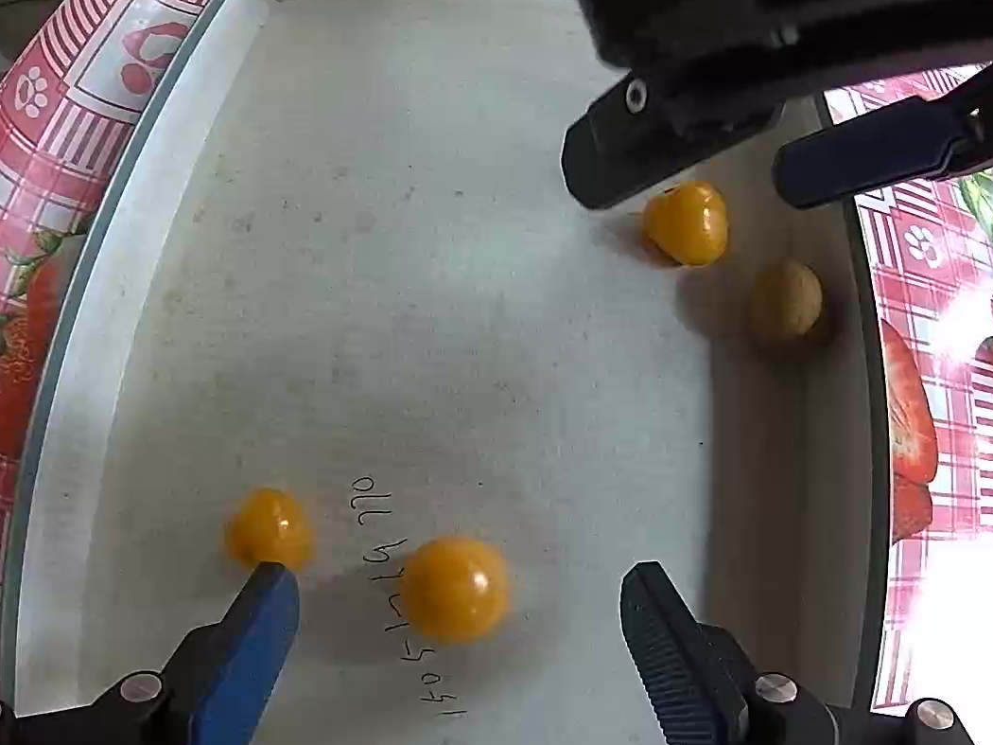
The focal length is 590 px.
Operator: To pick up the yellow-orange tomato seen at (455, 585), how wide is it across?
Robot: About 0.023 m
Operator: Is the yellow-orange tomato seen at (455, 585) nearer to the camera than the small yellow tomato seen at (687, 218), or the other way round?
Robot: The yellow-orange tomato
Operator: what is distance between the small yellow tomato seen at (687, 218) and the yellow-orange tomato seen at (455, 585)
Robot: About 0.109 m
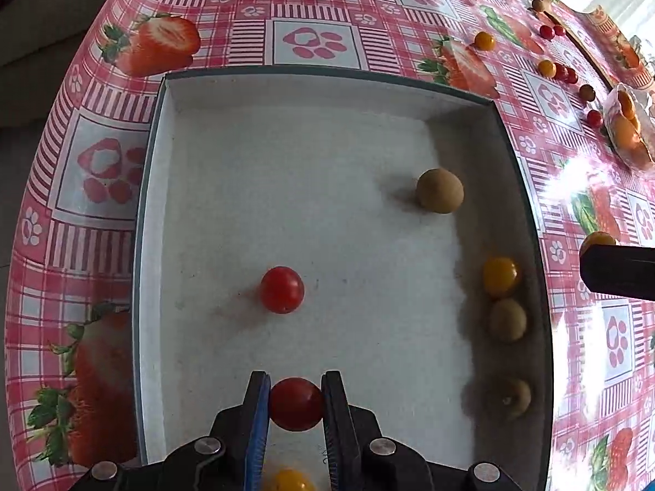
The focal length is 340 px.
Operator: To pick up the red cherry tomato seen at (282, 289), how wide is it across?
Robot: About 0.020 m
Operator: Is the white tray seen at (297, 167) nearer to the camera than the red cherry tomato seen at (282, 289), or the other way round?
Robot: The red cherry tomato
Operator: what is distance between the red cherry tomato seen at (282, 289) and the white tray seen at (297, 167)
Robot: About 0.077 m
